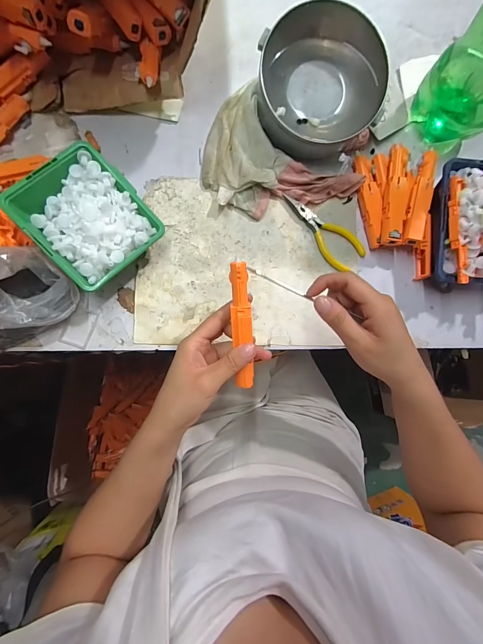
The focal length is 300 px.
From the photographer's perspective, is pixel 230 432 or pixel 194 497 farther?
pixel 230 432

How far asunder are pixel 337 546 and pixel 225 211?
35.6 centimetres

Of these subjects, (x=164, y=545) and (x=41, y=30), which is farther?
(x=41, y=30)

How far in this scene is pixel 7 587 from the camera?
0.551 metres

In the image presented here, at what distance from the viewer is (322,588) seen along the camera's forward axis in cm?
21.0

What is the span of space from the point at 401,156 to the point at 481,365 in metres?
0.862

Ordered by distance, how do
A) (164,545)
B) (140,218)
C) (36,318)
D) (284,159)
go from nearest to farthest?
(164,545) < (36,318) < (140,218) < (284,159)

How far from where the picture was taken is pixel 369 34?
13.01 inches

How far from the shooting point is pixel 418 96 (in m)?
0.391

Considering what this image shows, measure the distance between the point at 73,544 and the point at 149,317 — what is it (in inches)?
9.62

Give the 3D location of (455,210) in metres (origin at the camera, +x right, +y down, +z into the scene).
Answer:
(0.239, -0.125, 0.336)

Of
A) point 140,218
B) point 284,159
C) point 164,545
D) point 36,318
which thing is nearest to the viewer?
point 164,545

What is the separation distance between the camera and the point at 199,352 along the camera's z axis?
0.925 feet

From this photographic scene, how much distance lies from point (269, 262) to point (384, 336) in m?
0.175

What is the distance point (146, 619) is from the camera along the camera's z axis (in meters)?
0.188

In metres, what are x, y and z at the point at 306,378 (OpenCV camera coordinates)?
(0.112, 0.096, 0.515)

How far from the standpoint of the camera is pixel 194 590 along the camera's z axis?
20.2 cm

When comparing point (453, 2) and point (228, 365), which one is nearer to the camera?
point (228, 365)

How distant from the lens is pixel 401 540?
0.240 m

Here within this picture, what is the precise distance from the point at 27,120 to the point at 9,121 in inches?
0.87

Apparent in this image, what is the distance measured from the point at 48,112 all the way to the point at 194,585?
1.662ft

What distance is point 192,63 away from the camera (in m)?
0.389

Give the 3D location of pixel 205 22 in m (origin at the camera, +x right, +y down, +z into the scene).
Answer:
(-0.047, -0.394, 0.396)
